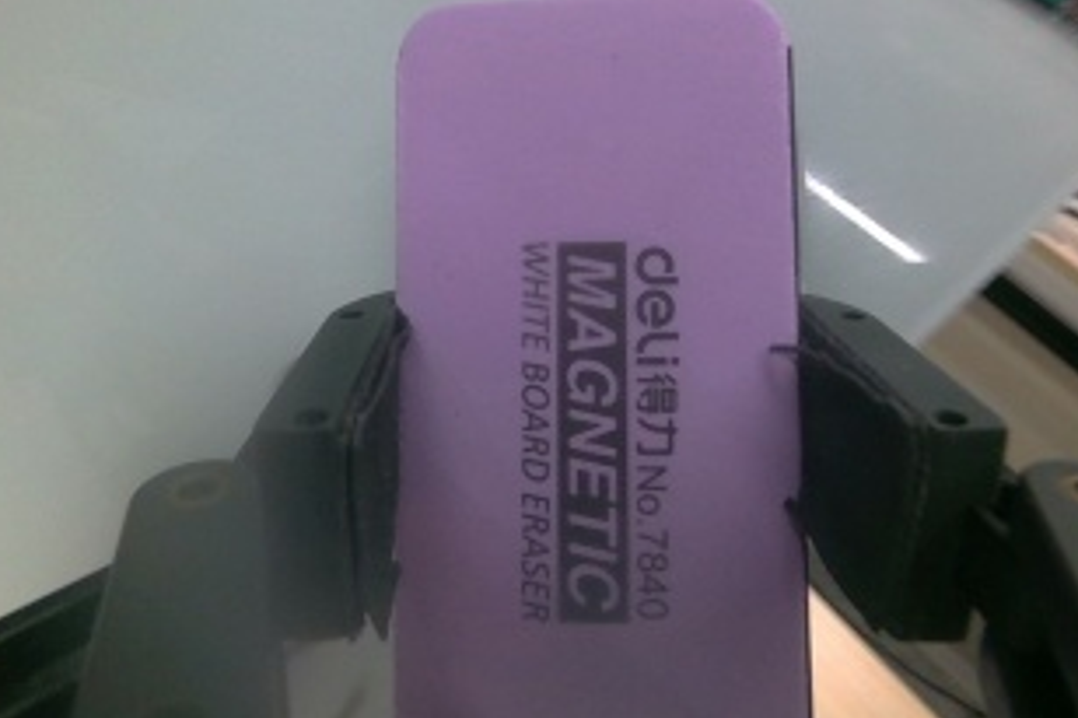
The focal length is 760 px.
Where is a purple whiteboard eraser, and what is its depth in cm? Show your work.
Position in the image: (603, 590)
Edge pixels: (407, 357), (778, 357)
Apparent size = 778 − 407 = 371 px
Real size ≈ 4.0 cm
Depth = focal length × real size / apparent size = 760 × 4.0 / 371 = 8.2 cm
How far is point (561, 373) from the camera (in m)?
0.08
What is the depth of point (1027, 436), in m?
1.31
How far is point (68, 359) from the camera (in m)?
0.17
